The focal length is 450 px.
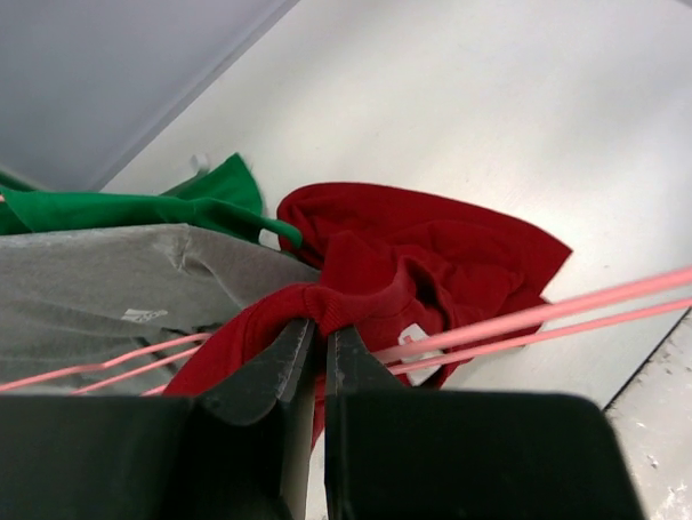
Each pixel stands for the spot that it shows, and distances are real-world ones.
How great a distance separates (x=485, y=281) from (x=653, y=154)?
0.275 m

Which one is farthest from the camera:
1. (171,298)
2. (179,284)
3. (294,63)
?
(294,63)

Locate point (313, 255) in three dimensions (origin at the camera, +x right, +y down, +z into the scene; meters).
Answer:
(-0.040, -0.005, 0.548)

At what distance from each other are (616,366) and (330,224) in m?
0.372

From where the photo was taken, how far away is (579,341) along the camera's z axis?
514mm

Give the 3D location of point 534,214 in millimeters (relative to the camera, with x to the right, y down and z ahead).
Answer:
(237, -57, 564)

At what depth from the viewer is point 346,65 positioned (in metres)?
0.673

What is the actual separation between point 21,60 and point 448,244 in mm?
554

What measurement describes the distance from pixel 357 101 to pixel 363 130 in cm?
5.1

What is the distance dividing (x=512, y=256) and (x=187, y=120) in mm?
517

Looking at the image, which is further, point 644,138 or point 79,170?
point 79,170

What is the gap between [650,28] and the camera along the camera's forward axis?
61.4 centimetres

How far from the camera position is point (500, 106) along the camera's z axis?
0.613 meters

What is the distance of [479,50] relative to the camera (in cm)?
64.4

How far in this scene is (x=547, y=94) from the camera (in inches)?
23.97

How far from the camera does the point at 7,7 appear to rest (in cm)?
48.1

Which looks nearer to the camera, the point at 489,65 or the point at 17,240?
the point at 17,240

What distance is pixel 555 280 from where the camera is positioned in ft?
1.764

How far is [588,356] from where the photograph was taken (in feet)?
1.666

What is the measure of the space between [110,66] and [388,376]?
0.675m

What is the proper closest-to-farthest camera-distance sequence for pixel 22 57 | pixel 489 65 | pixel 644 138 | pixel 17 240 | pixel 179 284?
1. pixel 17 240
2. pixel 179 284
3. pixel 22 57
4. pixel 644 138
5. pixel 489 65

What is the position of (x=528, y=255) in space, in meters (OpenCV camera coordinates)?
(0.217, -0.005, 0.535)

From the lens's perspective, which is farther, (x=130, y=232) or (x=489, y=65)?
(x=489, y=65)
